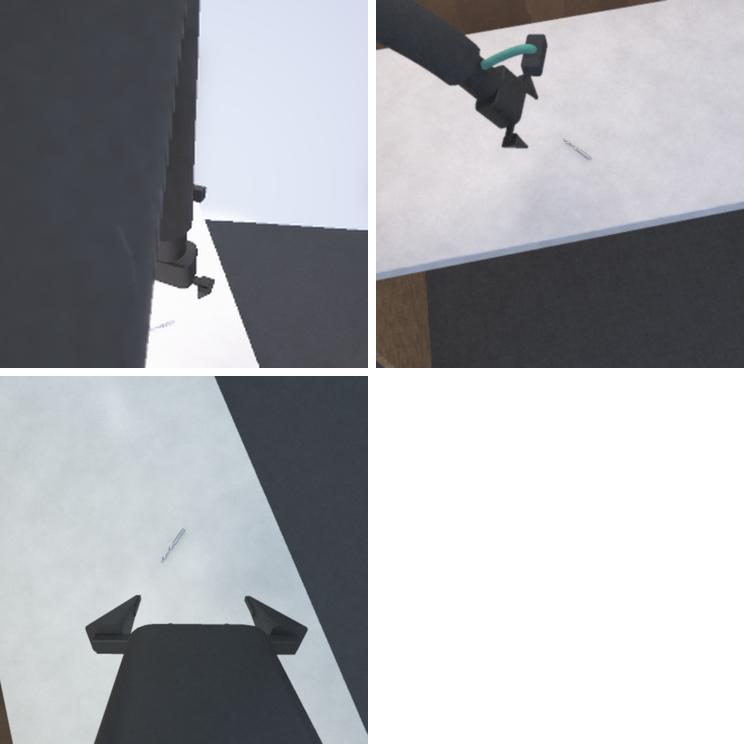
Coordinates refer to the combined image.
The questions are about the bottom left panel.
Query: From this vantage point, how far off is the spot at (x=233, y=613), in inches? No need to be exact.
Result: It's about 11 in away.
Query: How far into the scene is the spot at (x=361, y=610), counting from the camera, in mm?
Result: Roughly 1067 mm from the viewpoint.
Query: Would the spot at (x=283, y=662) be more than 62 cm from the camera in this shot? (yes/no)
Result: No.
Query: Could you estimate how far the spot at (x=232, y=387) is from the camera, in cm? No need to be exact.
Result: It's 128 cm away.
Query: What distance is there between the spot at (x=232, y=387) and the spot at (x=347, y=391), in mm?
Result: Looks like 815 mm.
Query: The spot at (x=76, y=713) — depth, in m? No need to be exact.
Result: Around 0.28 m.
